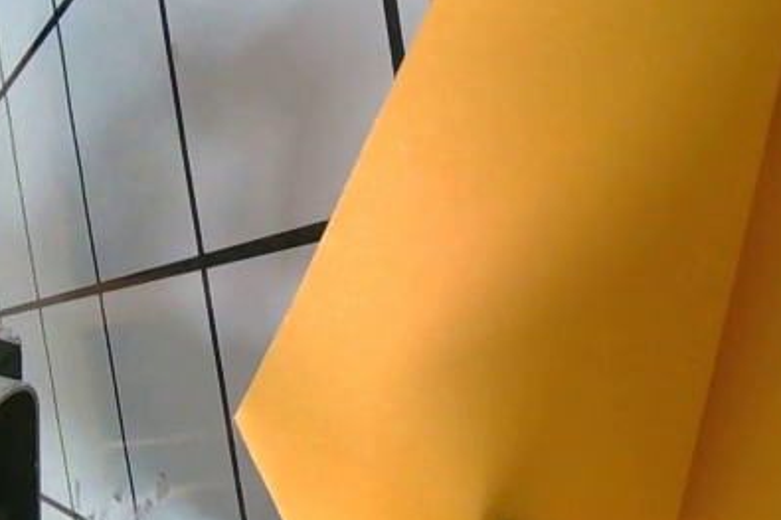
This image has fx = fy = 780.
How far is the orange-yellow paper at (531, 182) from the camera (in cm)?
9.5
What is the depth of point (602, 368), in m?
0.089
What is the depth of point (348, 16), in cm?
14.5
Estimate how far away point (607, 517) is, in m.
0.095
